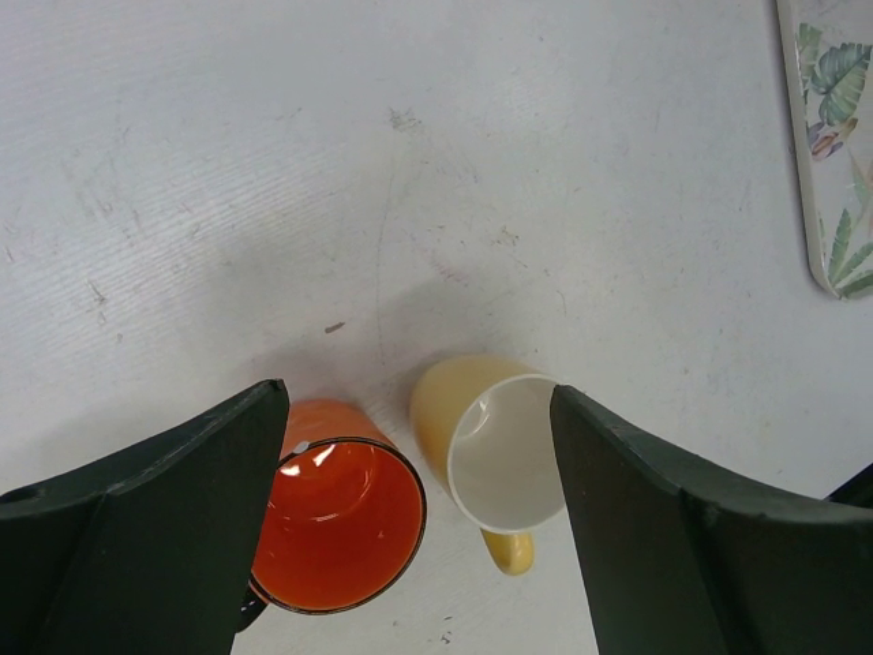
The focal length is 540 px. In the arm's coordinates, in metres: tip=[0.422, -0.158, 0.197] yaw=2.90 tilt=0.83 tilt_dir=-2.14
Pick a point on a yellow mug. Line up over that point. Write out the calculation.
Yellow mug: at (478, 453)
Where the gripper would land: (329, 328)
Gap right in the image ≈ 0.095 m
Gap up in the image ≈ -0.086 m
Image right, in the arm's axes = (cos(yaw), sin(yaw)) = (cos(2.90), sin(2.90)) = (-0.971, 0.239)
Image up, in the arm's axes = (-sin(yaw), cos(yaw)) = (-0.239, -0.971)
Move = gap right × image right + gap up × image up = 0.095 × (-0.971, 0.239) + (-0.086) × (-0.239, -0.971) = (-0.072, 0.106) m
New position = tip + move = (0.422, -0.158) + (-0.072, 0.106) = (0.350, -0.052) m
Distance to move = √((-0.072)² + 0.106²) = 0.128 m
Lined up to begin with (within 0.02 m)? 0.128 ≥ 0.02, so no
